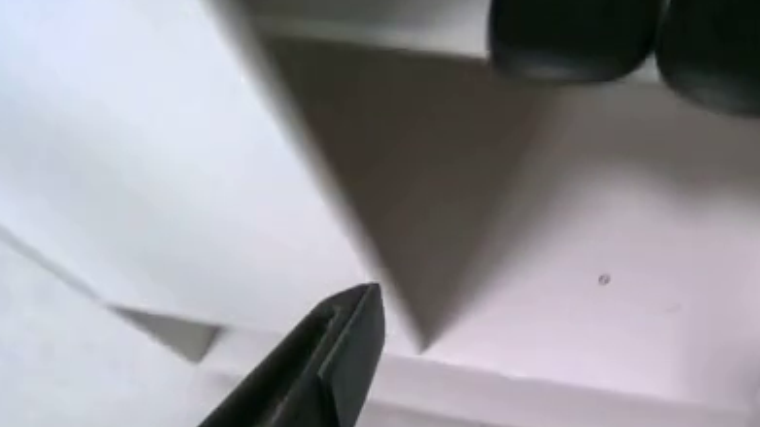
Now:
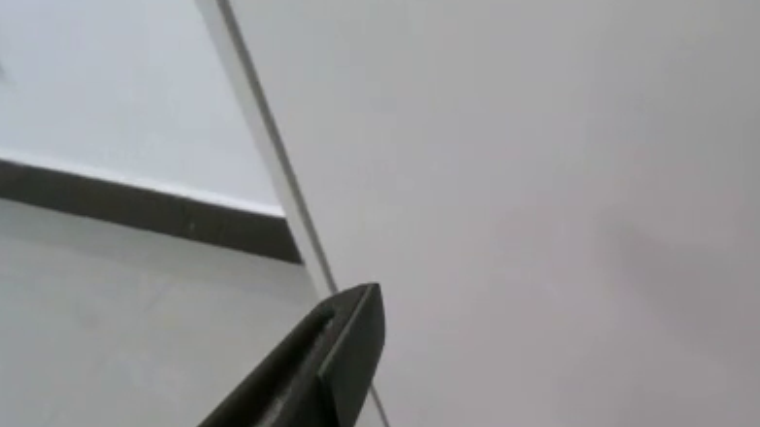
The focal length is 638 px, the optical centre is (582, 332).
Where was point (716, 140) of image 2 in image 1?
out of view
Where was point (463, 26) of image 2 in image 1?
out of view
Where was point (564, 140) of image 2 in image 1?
out of view
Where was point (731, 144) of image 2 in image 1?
out of view
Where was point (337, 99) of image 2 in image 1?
out of view
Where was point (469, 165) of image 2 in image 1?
out of view
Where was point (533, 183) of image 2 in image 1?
out of view
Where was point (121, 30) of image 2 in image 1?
out of view
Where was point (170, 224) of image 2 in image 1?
out of view
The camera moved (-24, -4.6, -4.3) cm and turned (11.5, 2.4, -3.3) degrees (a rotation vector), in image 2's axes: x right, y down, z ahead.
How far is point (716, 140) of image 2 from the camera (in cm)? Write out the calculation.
Same point in image 1: out of view, so can't triangulate
Estimated depth ~ 24.4 cm
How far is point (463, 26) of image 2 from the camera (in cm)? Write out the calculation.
Same point in image 1: out of view, so can't triangulate
Estimated depth ~ 23.3 cm
